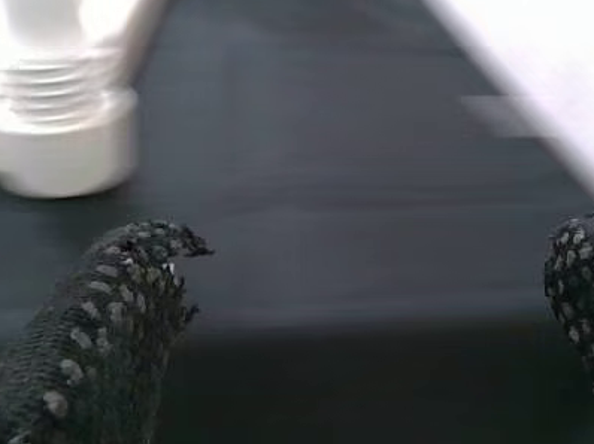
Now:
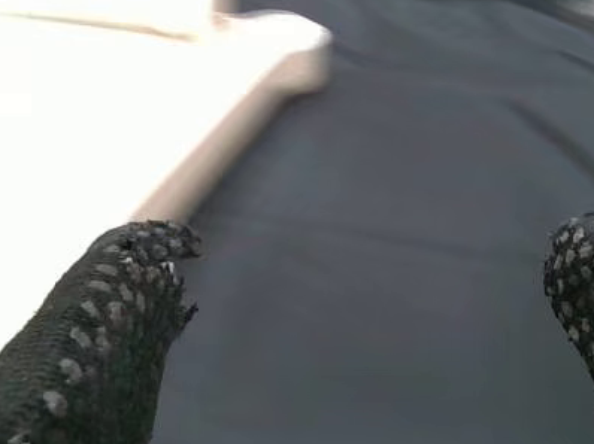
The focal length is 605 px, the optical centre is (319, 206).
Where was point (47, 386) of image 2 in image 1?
on the gripper
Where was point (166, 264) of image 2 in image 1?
on the gripper
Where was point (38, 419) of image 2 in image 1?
on the gripper
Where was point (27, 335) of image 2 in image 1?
on the gripper
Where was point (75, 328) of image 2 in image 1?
on the gripper
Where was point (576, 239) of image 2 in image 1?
on the gripper
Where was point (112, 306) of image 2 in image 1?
on the gripper
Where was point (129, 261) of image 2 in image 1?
on the gripper
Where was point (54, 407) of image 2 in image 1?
on the gripper
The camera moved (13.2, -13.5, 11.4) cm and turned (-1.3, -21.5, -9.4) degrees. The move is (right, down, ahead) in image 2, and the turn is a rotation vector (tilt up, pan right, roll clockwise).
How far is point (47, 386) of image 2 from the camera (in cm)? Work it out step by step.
Match in image 1: it moves with the camera, so can't triangulate
Depth ~ 6.0 cm
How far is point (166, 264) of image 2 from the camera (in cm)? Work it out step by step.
Match in image 1: it moves with the camera, so can't triangulate
Depth ~ 9.0 cm
